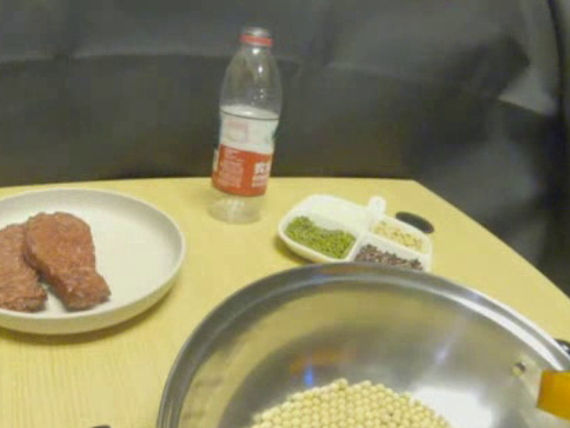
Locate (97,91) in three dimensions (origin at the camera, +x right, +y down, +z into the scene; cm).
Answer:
(-21.5, -17.7, 49.1)

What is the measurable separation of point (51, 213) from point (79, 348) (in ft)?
0.66

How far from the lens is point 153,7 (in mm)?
480

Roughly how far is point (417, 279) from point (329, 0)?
48.6 cm

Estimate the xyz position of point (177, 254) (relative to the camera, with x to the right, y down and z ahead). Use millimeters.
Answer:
(-89, 38, 356)

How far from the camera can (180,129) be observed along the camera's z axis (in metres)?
0.57

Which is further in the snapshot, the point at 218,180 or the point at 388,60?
the point at 388,60

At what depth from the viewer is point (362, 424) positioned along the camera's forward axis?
0.25 meters

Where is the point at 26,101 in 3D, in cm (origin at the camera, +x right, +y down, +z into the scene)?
(-29.1, -16.6, 45.0)

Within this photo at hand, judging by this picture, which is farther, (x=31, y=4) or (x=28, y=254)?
(x=31, y=4)

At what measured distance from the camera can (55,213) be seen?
37.6 cm

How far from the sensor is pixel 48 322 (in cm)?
25.0

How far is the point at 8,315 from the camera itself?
0.24m

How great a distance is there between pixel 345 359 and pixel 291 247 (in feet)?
0.59

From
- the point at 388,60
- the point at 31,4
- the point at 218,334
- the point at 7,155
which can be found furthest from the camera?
the point at 388,60

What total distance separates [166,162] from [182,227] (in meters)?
0.16

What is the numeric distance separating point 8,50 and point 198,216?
0.32m

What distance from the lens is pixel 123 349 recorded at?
280 millimetres

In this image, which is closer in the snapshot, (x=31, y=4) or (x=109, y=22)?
(x=31, y=4)

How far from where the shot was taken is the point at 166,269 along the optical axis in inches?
13.91

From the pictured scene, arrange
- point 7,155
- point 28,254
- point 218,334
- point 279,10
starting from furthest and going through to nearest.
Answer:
point 279,10
point 7,155
point 28,254
point 218,334

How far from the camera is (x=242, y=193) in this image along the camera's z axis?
473 mm

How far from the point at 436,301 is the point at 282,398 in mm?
136
